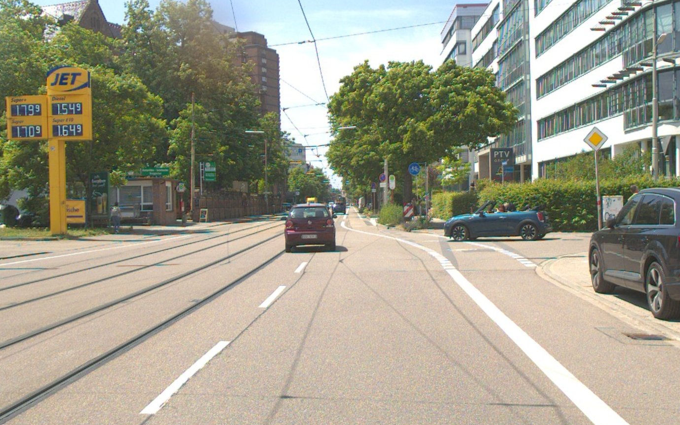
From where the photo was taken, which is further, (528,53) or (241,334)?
(528,53)

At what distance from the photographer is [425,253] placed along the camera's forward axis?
2360cm

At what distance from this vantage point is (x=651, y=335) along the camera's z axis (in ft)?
32.3

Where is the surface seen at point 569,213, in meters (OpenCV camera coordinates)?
(9.34, 0.03, 32.33)

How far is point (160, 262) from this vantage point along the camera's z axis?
75.7 ft

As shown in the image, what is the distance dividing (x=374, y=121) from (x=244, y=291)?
29606 millimetres

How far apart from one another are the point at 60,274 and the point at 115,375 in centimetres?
1329

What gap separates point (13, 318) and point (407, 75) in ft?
107

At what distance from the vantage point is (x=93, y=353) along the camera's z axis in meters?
8.68

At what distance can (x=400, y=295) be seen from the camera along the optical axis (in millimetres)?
13624

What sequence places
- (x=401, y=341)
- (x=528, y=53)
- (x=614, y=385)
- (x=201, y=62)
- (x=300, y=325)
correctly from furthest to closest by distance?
(x=201, y=62)
(x=528, y=53)
(x=300, y=325)
(x=401, y=341)
(x=614, y=385)

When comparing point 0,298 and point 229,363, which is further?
point 0,298

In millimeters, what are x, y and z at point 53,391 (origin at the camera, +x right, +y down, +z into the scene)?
(-2476, 1473, 6958)

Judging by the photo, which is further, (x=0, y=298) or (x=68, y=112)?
(x=68, y=112)

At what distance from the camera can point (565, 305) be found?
492 inches

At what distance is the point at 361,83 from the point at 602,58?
47.0ft

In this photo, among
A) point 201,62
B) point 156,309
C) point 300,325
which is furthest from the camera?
point 201,62

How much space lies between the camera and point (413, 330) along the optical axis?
1007 cm

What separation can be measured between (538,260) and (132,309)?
36.8 ft

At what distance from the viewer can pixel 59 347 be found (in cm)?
904

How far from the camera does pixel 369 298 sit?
43.3 feet

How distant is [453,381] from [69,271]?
15704 mm

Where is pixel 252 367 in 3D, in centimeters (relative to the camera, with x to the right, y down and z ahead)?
(-85, 143, 774)
